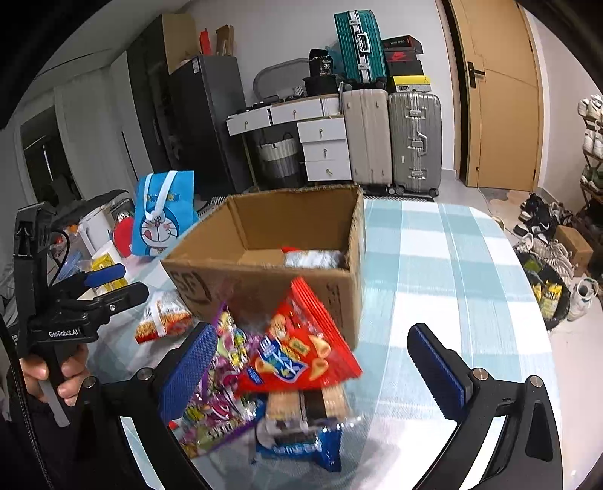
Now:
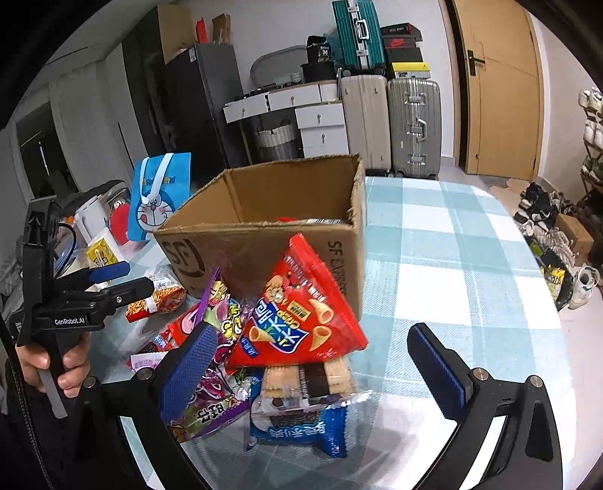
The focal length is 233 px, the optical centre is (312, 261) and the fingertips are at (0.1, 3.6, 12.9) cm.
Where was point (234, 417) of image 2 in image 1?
[240, 434]
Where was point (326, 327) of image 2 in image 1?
[324, 360]
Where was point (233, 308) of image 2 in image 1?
[240, 339]
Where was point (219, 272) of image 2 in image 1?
[225, 305]
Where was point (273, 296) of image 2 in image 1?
[276, 333]
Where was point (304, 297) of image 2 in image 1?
[304, 335]
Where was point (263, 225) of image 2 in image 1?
[267, 267]
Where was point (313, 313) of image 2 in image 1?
[312, 348]
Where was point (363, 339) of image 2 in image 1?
[357, 369]
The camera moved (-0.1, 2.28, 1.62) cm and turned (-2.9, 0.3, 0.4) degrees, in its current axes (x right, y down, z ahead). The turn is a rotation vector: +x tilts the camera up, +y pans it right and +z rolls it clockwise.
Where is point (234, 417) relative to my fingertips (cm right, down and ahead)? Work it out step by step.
Match in image 1: (240, 434)
Lens distortion: too large to triangulate
Estimated depth: about 15.6 cm
Right of the camera: about -6.6 cm
Down from the camera: about 13.2 cm
Offset = (right, down, depth) - fingertips = (-6.6, 13.2, 15.6) - (0.1, 3.6, 12.9) = (-6.7, 9.6, 2.7) cm
Between the fingers? no
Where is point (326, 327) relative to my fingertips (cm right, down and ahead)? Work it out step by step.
Match in image 1: (324, 360)
Lens distortion: too large to triangulate
Estimated depth: about 15.8 cm
Right of the camera = (x - centre x) * depth / focal length = (326 - 312) * 15.8 / 233 = 0.9 cm
Down from the camera = (y - centre y) * depth / focal length = (327 - 261) * 15.8 / 233 = 4.5 cm
Offset = (right, down, depth) - fingertips = (0.9, 4.5, 15.8) - (0.1, 3.6, 12.9) = (0.8, 0.9, 2.9) cm
Between the fingers? no
